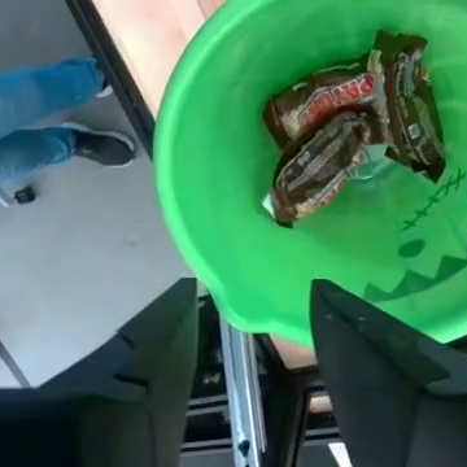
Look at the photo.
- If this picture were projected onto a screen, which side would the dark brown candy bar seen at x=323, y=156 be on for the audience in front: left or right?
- right
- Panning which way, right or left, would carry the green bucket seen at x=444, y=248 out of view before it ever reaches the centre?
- left
